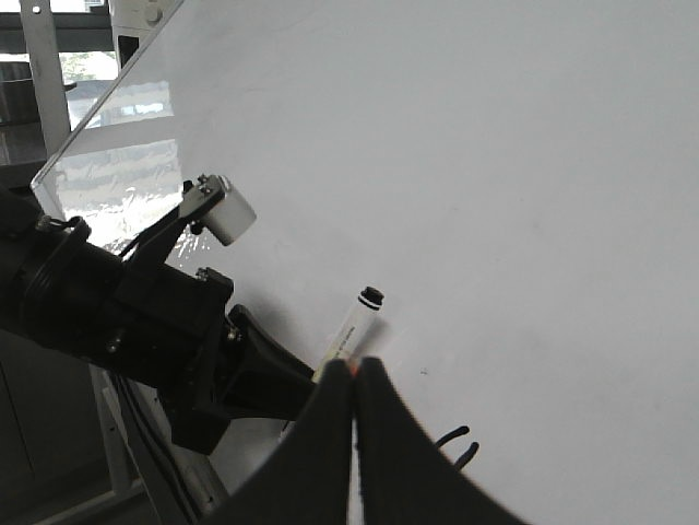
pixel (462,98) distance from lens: 40.2 cm
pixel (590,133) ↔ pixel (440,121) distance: 11.2 cm
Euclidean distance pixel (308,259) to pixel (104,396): 82.7 cm
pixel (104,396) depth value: 105.1 cm
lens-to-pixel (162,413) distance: 41.7 cm
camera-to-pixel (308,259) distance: 41.6 cm
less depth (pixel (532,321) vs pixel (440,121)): Pixel (532,321)
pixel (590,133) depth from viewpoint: 32.7 cm
